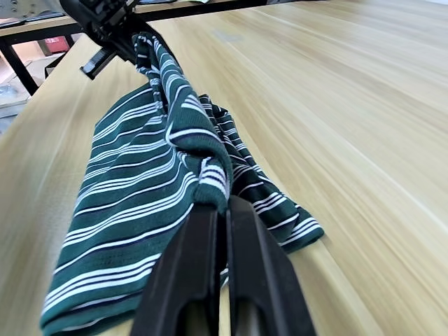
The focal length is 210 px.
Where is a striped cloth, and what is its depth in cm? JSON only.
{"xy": [147, 157], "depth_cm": 21.2}
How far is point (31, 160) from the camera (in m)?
0.248
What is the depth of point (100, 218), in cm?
16.7
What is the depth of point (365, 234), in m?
0.150
